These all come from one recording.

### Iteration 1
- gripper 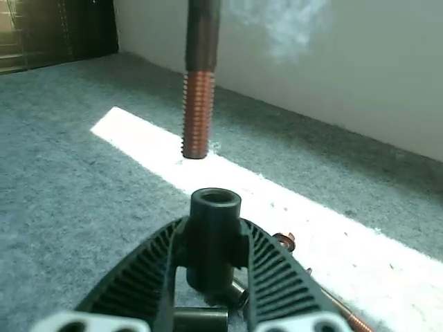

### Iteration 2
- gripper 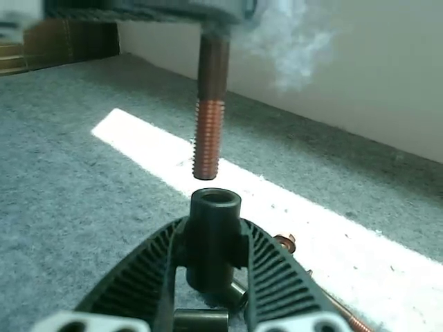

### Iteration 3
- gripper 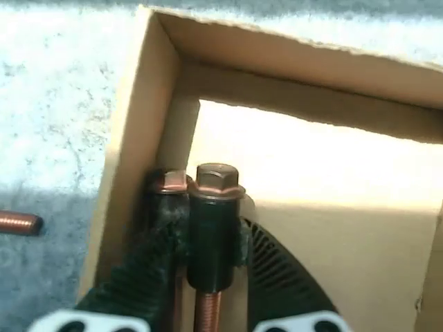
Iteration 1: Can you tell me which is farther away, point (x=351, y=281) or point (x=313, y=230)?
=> Point (x=313, y=230).
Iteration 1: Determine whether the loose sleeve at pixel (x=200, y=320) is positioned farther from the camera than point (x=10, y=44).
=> No.
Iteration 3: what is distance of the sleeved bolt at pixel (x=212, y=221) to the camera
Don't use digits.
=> One hundred fifteen millimetres.
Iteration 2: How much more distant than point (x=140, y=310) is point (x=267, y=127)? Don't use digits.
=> Three hundred sixty-seven millimetres.
